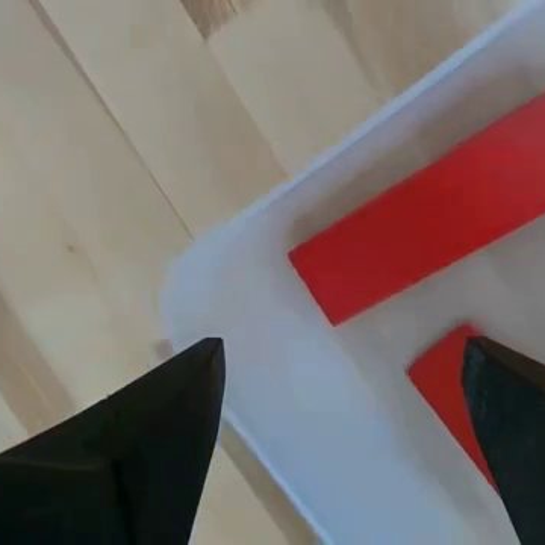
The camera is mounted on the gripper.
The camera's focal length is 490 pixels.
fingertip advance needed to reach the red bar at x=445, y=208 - 4 centimeters.
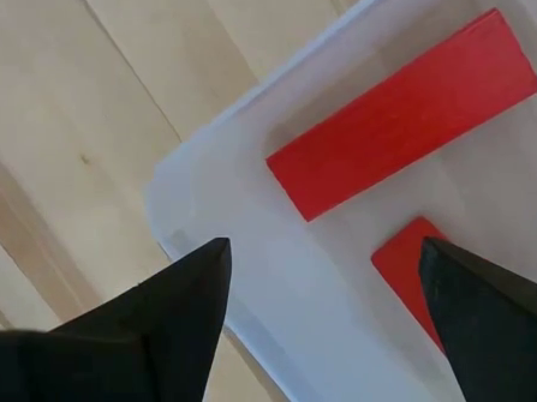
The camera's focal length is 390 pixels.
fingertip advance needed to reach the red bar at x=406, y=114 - 3 centimeters.
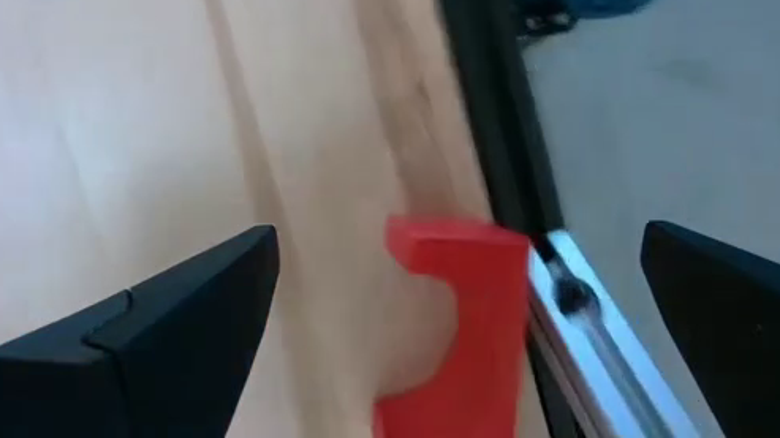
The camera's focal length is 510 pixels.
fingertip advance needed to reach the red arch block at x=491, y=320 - 2 centimeters.
